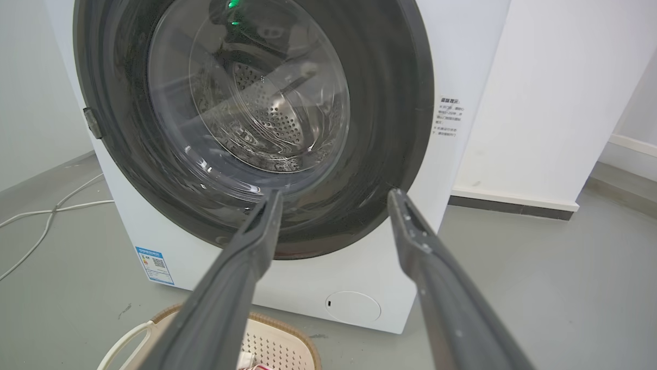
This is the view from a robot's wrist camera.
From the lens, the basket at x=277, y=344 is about 46.7 cm away.
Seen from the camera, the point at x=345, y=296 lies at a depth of 53.8 cm.
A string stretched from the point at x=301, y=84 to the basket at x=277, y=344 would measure 43.4 cm.
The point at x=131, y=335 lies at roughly 41.3 cm from the camera.
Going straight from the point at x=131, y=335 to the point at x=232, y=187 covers 28.0 cm.
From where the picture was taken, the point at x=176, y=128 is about 43.7 cm away.
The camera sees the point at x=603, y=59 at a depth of 73.5 cm.
